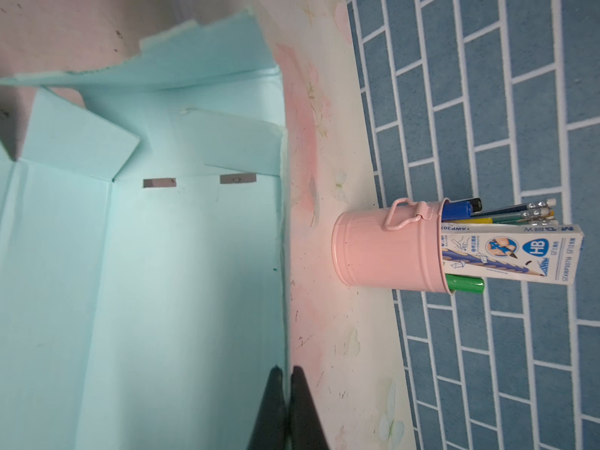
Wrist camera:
**Question:** How far is the spot at (513, 398) beyond the spot at (404, 221) as seen from the camera? Use centimetres. Digits only.
**Answer:** 13.2

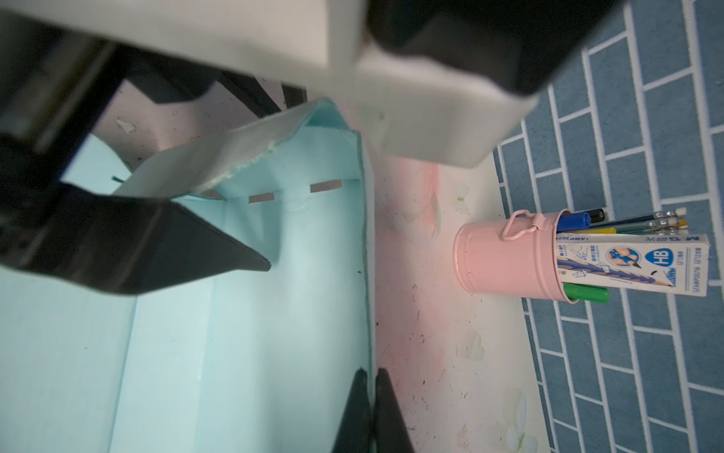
**Question:** How far is the spot at (667, 127) beyond the spot at (136, 330) as seen from the camera? Use centimetres. Digits only.
**Answer:** 15.5

